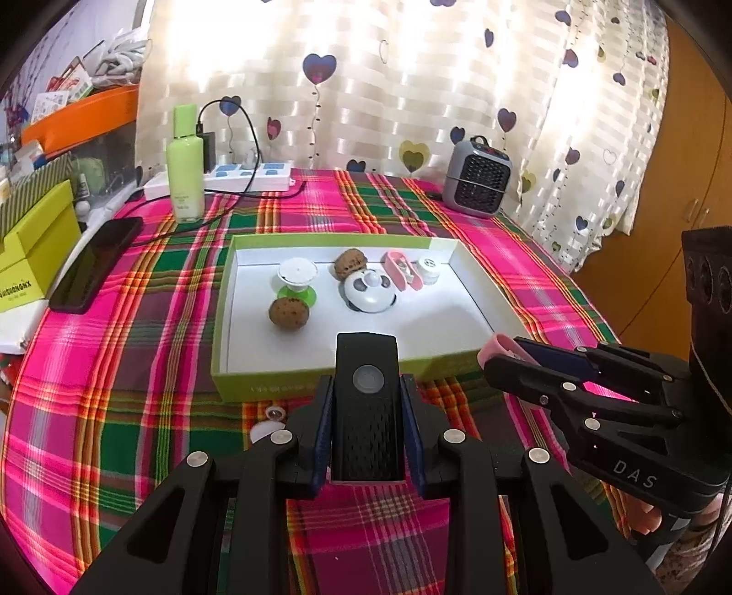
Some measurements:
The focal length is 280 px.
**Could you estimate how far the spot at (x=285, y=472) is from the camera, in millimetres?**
67 millimetres.

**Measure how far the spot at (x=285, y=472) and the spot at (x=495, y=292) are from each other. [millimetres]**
243 millimetres.

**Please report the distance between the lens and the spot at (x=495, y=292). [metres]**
0.251 metres.

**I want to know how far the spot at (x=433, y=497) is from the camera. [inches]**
2.6 inches.

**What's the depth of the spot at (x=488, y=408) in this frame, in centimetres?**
19.3 centimetres.

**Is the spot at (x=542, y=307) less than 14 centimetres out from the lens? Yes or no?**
No.

